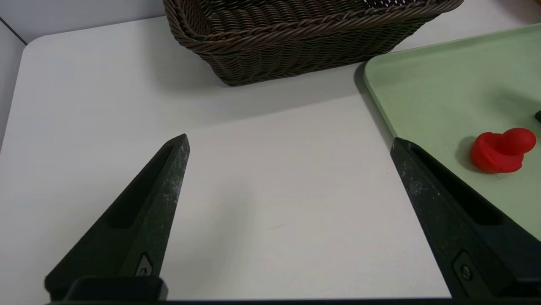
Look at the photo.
Estimate depth: the point at column 463, row 30. (in centimeters) Roughly 38.5cm.
How much distance separates the camera from the brown basket seen at column 296, row 42, in centimeters? Roughly 26.4cm.
distance from camera to the tray seen at column 444, row 84, in centimeters? I'd say 33.6cm.
Find the depth of the duck seen at column 500, row 150. (in centimeters) Maybe 26.7cm.
The point at column 68, row 173 is how far from the camera, in centimeters? It's about 28.8cm away.
